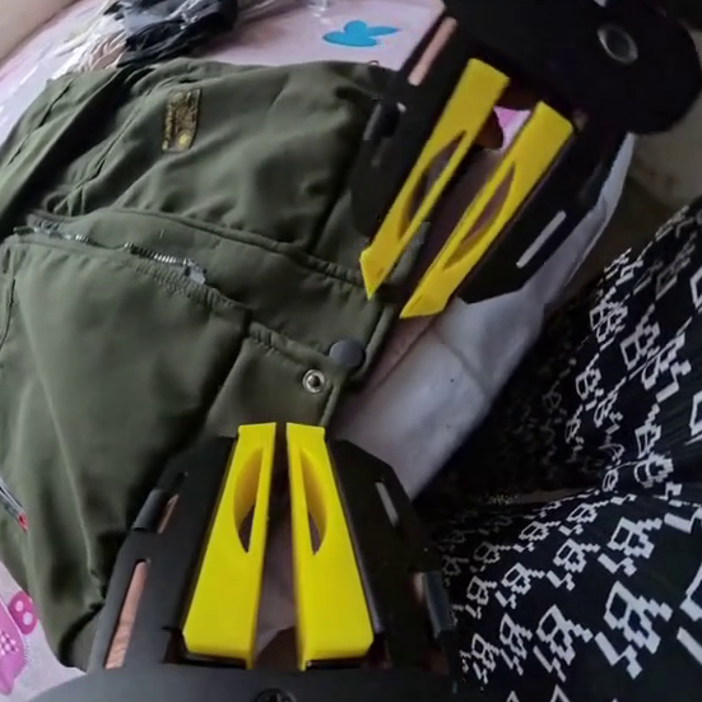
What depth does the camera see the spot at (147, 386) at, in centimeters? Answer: 19.9
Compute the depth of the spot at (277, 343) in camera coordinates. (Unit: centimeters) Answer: 21.1
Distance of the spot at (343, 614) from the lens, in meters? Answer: 0.058
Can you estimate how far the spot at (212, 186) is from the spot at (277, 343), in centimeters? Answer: 15.9
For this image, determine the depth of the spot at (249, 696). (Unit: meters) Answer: 0.036
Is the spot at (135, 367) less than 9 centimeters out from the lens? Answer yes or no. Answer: No.
